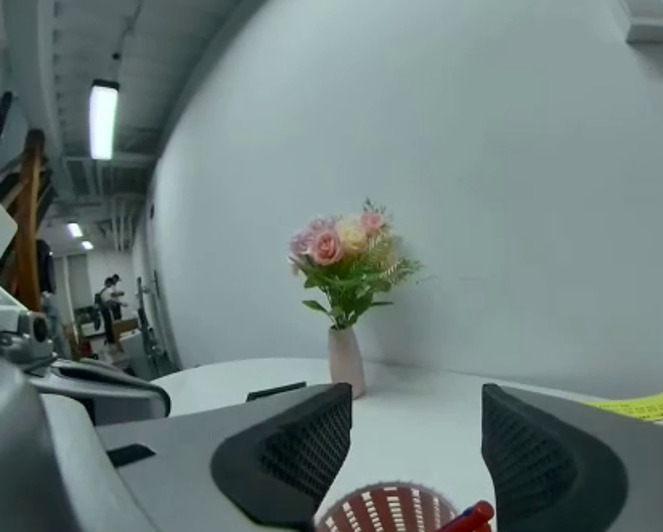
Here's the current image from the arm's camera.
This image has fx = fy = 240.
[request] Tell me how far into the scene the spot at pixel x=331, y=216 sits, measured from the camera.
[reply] approx. 57.3 cm
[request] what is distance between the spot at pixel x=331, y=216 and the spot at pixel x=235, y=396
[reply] approx. 44.4 cm
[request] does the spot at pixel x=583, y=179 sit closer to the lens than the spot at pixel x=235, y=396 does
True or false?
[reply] true
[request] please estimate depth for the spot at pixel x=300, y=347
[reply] approx. 71.1 cm
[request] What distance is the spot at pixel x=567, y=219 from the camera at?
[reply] approx. 23.8 cm
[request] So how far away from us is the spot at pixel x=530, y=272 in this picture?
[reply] approx. 28.5 cm
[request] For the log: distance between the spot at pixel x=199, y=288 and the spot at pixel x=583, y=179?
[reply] approx. 156.4 cm
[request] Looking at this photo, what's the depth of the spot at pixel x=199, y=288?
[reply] approx. 133.0 cm
